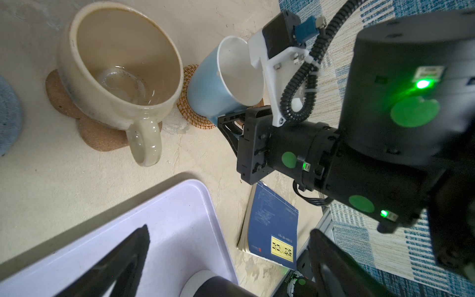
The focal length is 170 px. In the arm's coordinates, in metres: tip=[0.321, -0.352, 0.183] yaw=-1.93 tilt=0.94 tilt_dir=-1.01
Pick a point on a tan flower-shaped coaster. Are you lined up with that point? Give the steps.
Tan flower-shaped coaster: pixel (100, 140)
Where the gripper would land, going straight down: (144, 209)
Gap right in the picture ≈ -0.056 m
Gap up in the picture ≈ 0.076 m
Picture right, in the arm's axes = (cos(yaw), sin(yaw)) = (cos(-1.93), sin(-1.93)) = (-0.352, -0.936)
Picture up, in the arm's axes = (-sin(yaw), cos(yaw)) = (0.936, -0.352)
Move = gap right * picture right + gap up * picture up = -0.056 * (-0.352, -0.936) + 0.076 * (0.936, -0.352) = (0.091, 0.026) m
New position = tip + move = (0.321, -0.352) + (0.091, 0.026) = (0.412, -0.326) m
Distance to move = sqrt(0.091^2 + 0.026^2) = 0.095 m
Lined up (within 0.02 m)? 0.095 >= 0.02, so no
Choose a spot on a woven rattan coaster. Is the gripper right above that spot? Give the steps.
Woven rattan coaster: pixel (188, 113)
Where the gripper would land, going straight down: (144, 209)
Gap right in the picture ≈ 0.051 m
Gap up in the picture ≈ 0.135 m
Picture right, in the arm's axes = (cos(yaw), sin(yaw)) = (cos(-1.93), sin(-1.93)) = (-0.352, -0.936)
Picture up, in the arm's axes = (-sin(yaw), cos(yaw)) = (0.936, -0.352)
Move = gap right * picture right + gap up * picture up = 0.051 * (-0.352, -0.936) + 0.135 * (0.936, -0.352) = (0.108, -0.095) m
New position = tip + move = (0.321, -0.352) + (0.108, -0.095) = (0.429, -0.447) m
Distance to move = sqrt(0.108^2 + (-0.095)^2) = 0.144 m
Lined up (within 0.02 m)? 0.144 >= 0.02, so no
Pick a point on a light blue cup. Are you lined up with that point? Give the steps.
Light blue cup: pixel (208, 89)
Where the gripper would land, going straight down: (144, 209)
Gap right in the picture ≈ 0.040 m
Gap up in the picture ≈ 0.139 m
Picture right, in the arm's axes = (cos(yaw), sin(yaw)) = (cos(-1.93), sin(-1.93)) = (-0.352, -0.936)
Picture up, in the arm's axes = (-sin(yaw), cos(yaw)) = (0.936, -0.352)
Move = gap right * picture right + gap up * picture up = 0.040 * (-0.352, -0.936) + 0.139 * (0.936, -0.352) = (0.116, -0.086) m
New position = tip + move = (0.321, -0.352) + (0.116, -0.086) = (0.437, -0.438) m
Distance to move = sqrt(0.116^2 + (-0.086)^2) = 0.144 m
Lined up (within 0.02 m)? 0.144 >= 0.02, so no
